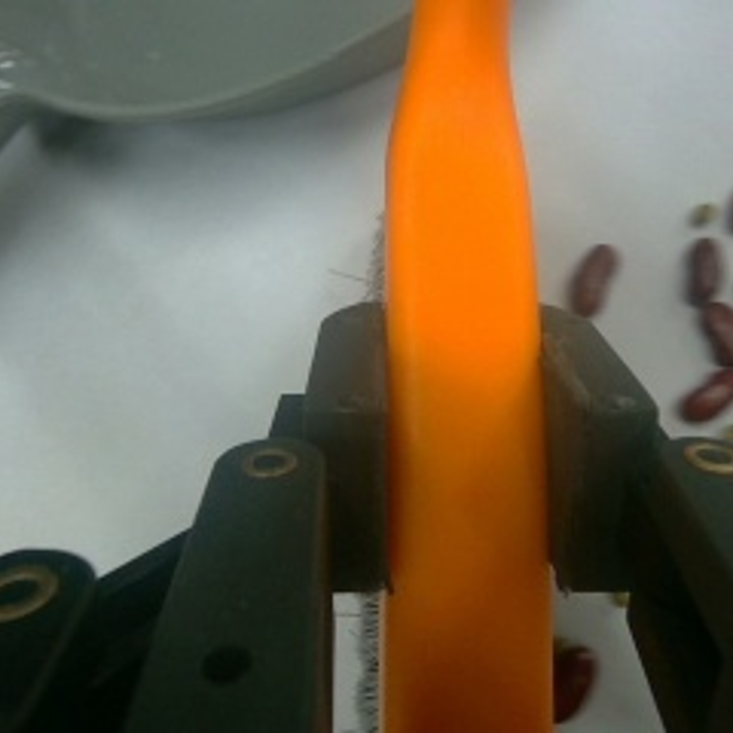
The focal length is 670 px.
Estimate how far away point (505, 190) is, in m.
0.085
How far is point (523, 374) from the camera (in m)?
0.083
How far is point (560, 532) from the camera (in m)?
0.084
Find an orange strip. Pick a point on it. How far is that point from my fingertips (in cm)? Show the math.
Where the fingertips would meet: pixel (454, 417), depth ≈ 11.2 cm
Orange strip: pixel (468, 606), depth ≈ 8.2 cm
Forward = object depth - fingertip depth = 8.2 - 11.2 = -3.0 cm
Right of the fingertips ≈ -0.1 cm
Down from the fingertips ≈ 2.1 cm
Straight-line distance = √(forward² + right² + down²) = √((-3.0)² + (-0.1)² + 2.1²) = 3.7 cm
